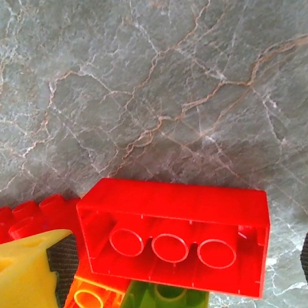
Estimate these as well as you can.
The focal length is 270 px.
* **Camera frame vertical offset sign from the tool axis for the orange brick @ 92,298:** down
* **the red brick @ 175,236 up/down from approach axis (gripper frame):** 0.5 centimetres up
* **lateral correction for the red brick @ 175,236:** 0.5 centimetres to the left
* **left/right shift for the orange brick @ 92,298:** 4.1 centimetres to the left
